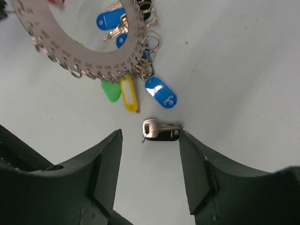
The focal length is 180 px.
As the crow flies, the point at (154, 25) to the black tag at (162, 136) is 14.8 cm.
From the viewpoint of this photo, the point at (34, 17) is 15.4 cm away.
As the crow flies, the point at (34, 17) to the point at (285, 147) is 30.4 cm.
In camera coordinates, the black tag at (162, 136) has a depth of 24.6 cm.
